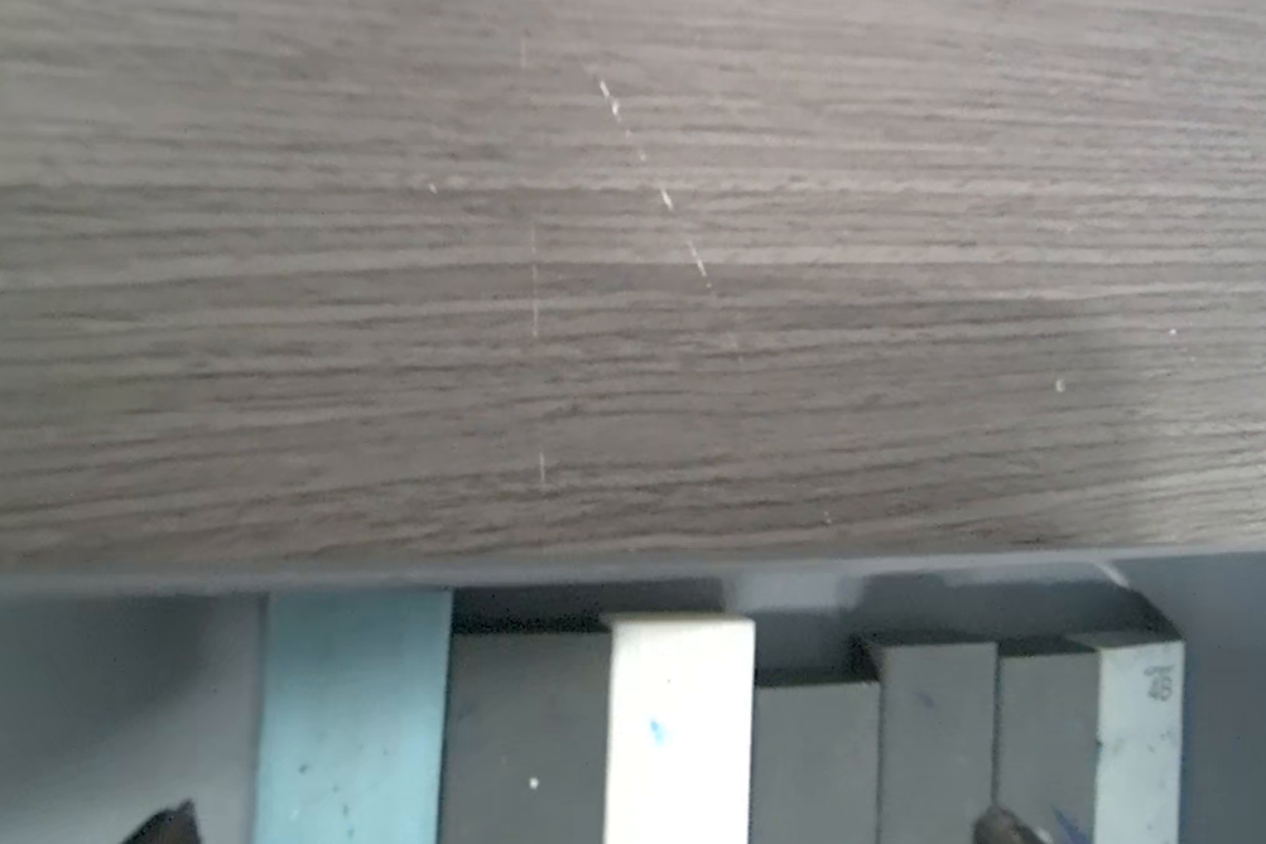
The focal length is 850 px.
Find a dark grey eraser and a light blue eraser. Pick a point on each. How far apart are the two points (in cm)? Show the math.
Dark grey eraser: at (528, 684), depth ~ 12.4 cm
Light blue eraser: at (351, 647), depth ~ 11.5 cm
Offset across the image ~ 2.4 cm
Depth offset = 12.4 - 11.5 = 0.9 cm
Distance = sqrt(offset across the image**2 + depth offset**2) = sqrt(2.4**2 + 0.9**2) = 2.6 cm
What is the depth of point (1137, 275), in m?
0.176
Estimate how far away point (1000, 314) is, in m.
0.164
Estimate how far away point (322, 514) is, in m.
0.124
